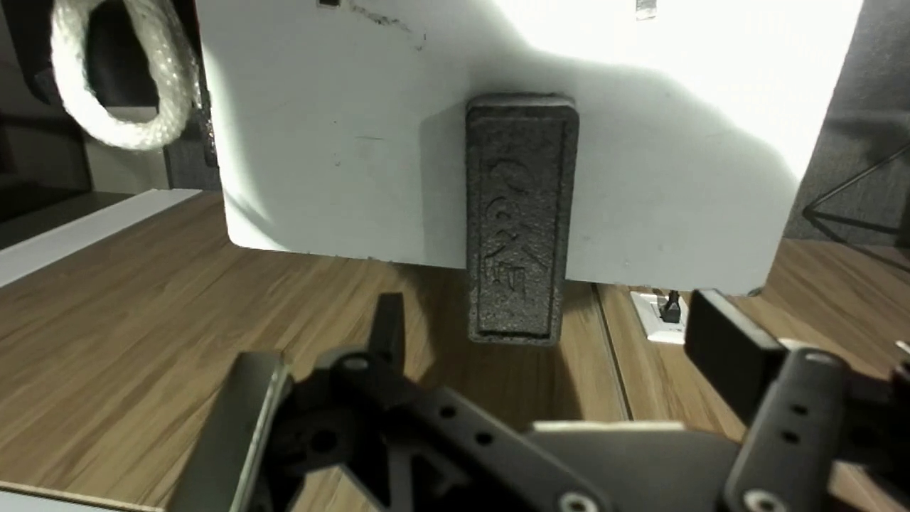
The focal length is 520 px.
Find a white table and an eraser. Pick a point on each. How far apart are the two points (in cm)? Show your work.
White table: at (320, 171), depth ≈ 28.2 cm
Eraser: at (520, 228), depth ≈ 24.8 cm
Gap in the image plane ≈ 10.9 cm
Depth gap = 28.2 - 24.8 = 3.4 cm
Straight-line distance = √(gap in the image plane² + depth gap²) = √(10.9² + 3.4²) = 11.4 cm
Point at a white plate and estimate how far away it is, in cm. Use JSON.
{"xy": [665, 333], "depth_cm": 77.0}
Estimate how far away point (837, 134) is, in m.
1.095
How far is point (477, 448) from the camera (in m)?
0.082
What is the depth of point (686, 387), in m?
0.654
